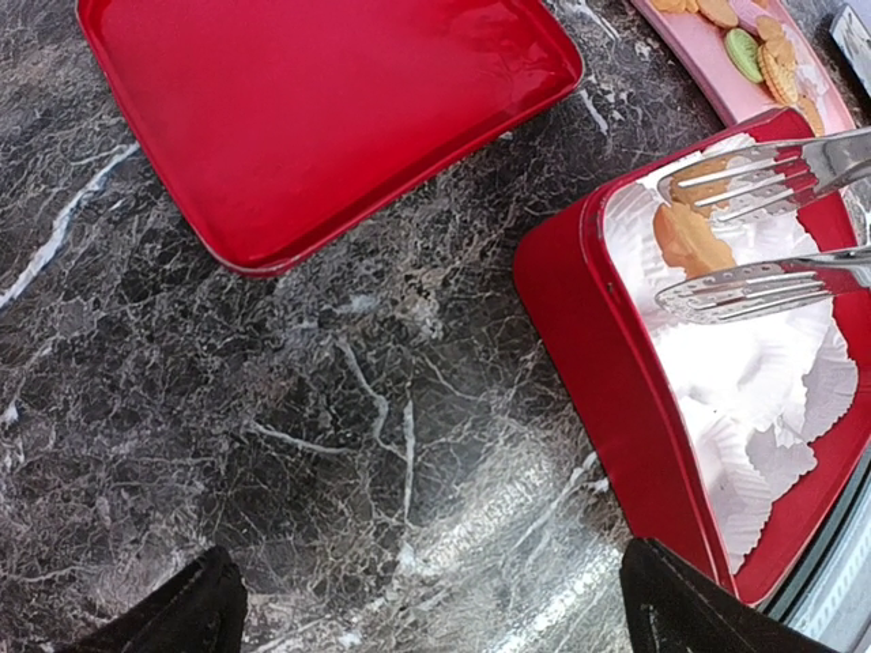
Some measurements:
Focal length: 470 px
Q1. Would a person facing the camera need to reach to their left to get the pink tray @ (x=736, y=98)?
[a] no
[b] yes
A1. b

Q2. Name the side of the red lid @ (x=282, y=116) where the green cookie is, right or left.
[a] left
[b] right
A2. b

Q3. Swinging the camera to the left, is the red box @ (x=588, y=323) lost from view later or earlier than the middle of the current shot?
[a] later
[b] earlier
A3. b

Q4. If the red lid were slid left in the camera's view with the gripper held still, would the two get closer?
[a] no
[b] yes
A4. a

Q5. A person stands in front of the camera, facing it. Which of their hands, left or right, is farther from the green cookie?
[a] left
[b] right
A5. b

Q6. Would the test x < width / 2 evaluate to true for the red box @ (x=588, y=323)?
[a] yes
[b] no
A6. b

